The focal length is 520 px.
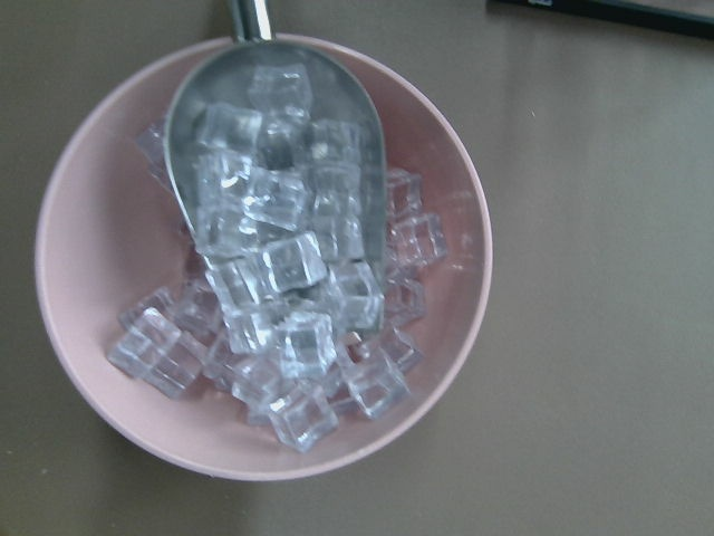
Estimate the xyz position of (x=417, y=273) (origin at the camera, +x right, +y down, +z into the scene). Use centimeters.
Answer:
(3.4, 0.4, 29.4)

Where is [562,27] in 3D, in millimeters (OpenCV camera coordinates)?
(138, -161, 347)

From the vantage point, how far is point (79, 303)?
24.3 cm

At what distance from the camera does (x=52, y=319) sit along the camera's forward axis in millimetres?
223

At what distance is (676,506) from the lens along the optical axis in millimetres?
328

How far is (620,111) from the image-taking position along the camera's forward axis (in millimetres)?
345

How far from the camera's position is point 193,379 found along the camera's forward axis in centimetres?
26.4

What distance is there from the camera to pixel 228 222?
23.8 cm

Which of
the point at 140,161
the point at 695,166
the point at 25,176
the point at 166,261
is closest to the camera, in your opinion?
the point at 140,161

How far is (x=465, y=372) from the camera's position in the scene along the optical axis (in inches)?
12.88

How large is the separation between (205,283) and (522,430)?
21.5 cm

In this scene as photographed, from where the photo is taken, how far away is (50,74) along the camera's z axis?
32.7 centimetres

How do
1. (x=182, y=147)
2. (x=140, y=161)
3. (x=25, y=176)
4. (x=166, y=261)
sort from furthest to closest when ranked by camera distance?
(x=25, y=176) → (x=166, y=261) → (x=140, y=161) → (x=182, y=147)

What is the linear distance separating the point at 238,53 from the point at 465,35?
0.605 ft

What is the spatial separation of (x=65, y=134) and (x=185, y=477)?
226 millimetres

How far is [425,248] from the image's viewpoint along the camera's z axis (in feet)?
0.91

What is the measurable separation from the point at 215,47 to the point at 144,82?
3.6 cm

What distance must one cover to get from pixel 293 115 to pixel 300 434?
151 millimetres

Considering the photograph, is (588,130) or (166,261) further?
(588,130)

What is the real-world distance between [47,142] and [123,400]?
187mm

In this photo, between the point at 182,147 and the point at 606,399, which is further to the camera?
the point at 606,399

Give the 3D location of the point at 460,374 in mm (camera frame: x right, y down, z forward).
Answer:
(64, 69, 327)
